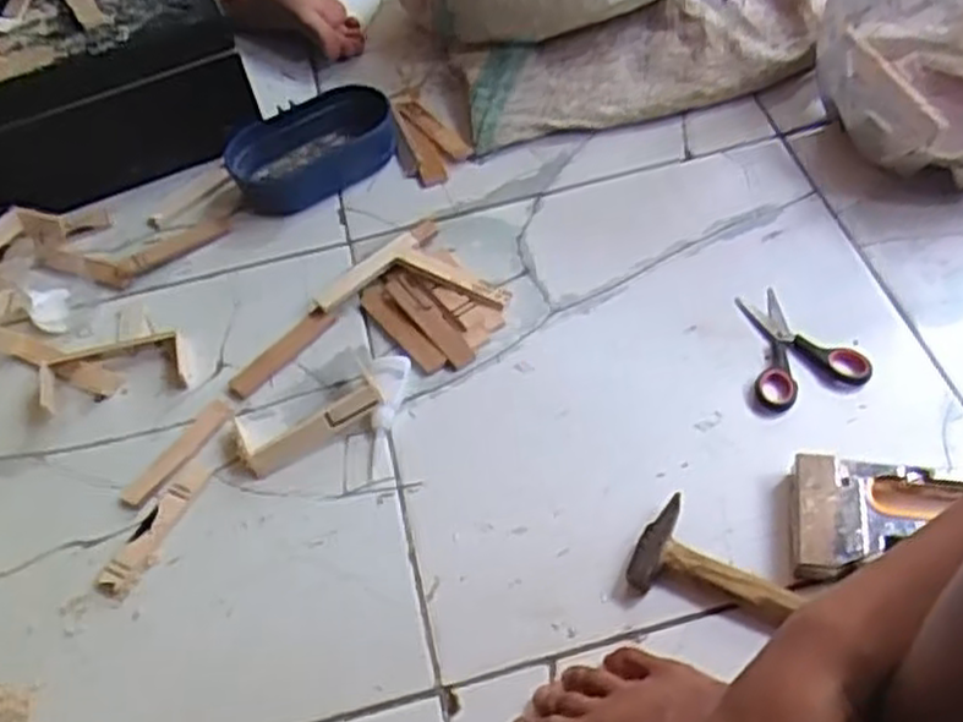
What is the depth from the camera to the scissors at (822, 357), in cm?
70.3
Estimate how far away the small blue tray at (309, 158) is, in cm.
85.4
